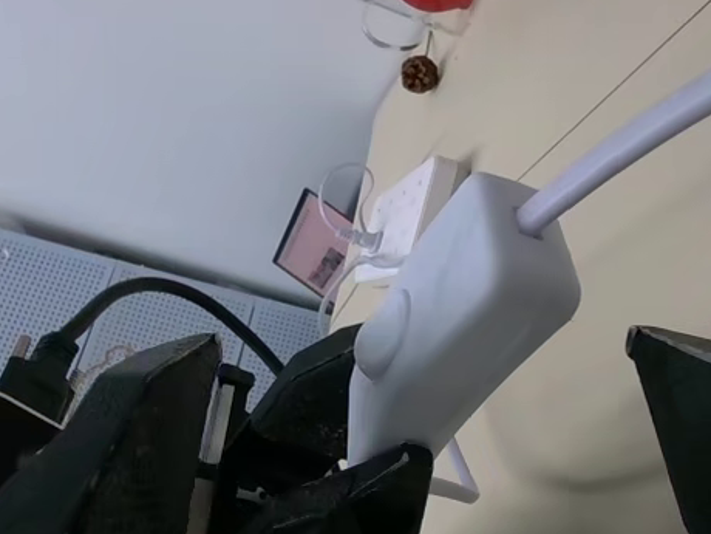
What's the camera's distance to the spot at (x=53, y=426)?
15.1 centimeters
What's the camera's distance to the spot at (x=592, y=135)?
27.8 centimeters
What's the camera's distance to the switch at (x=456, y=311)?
8.4 centimeters
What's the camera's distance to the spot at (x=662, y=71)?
24.0 centimeters
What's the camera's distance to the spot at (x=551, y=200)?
8.5 centimeters
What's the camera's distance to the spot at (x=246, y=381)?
17.0 centimeters
